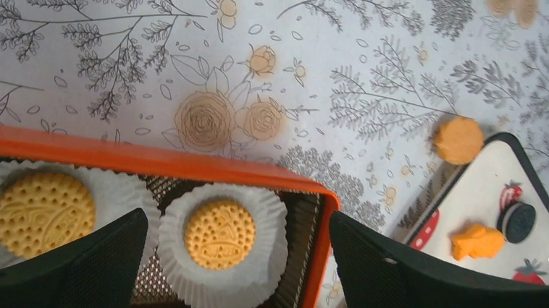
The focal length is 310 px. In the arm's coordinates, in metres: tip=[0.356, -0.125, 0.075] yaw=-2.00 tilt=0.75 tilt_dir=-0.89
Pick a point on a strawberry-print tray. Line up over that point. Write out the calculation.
Strawberry-print tray: pixel (496, 182)
Spot straight below the gripper: (208, 190)
Error right in the picture ≈ 0.308 m
Error up in the picture ≈ -0.024 m, ignoring height (the point only appears above the landing spot because of the viewpoint)
Picture right, in the arm's axes = (cos(yaw), sin(yaw)) = (cos(-2.00), sin(-2.00)) = (-0.416, -0.909)
Picture up, in the arm's axes = (-sin(yaw), cos(yaw)) = (0.909, -0.416)
Move = error right × picture right + error up × picture up = 0.308 × (-0.416, -0.909) + (-0.024) × (0.909, -0.416) = (-0.150, -0.270) m
Target = tip + move = (0.356, -0.125) + (-0.150, -0.270) = (0.206, -0.395) m
Length of the move = √((-0.150)² + (-0.270)²) = 0.309 m
Lined up already (within 0.02 m)? 0.309 ≥ 0.02, so no
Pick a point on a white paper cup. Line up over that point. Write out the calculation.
White paper cup: pixel (225, 292)
Spot straight below the gripper: (208, 190)
Error right in the picture ≈ 0.010 m
Error up in the picture ≈ -0.074 m
Picture right, in the arm's axes = (cos(yaw), sin(yaw)) = (cos(-2.00), sin(-2.00)) = (-0.416, -0.909)
Picture up, in the arm's axes = (-sin(yaw), cos(yaw)) = (0.909, -0.416)
Move = error right × picture right + error up × picture up = 0.010 × (-0.416, -0.909) + (-0.074) × (0.909, -0.416) = (-0.071, 0.022) m
Target = tip + move = (0.356, -0.125) + (-0.071, 0.022) = (0.285, -0.103) m
Length of the move = √((-0.071)² + 0.022²) = 0.074 m
Lined up already (within 0.02 m)? 0.074 ≥ 0.02, so no
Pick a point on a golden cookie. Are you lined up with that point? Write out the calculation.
Golden cookie: pixel (44, 210)
Spot straight below the gripper: (208, 190)
Error right in the picture ≈ -0.090 m
Error up in the picture ≈ -0.002 m
Picture right, in the arm's axes = (cos(yaw), sin(yaw)) = (cos(-2.00), sin(-2.00)) = (-0.416, -0.909)
Picture up, in the arm's axes = (-sin(yaw), cos(yaw)) = (0.909, -0.416)
Move = error right × picture right + error up × picture up = -0.090 × (-0.416, -0.909) + (-0.002) × (0.909, -0.416) = (0.036, 0.083) m
Target = tip + move = (0.356, -0.125) + (0.036, 0.083) = (0.392, -0.042) m
Length of the move = √(0.036² + 0.083²) = 0.090 m
Lined up (within 0.02 m)? 0.090 ≥ 0.02, so no
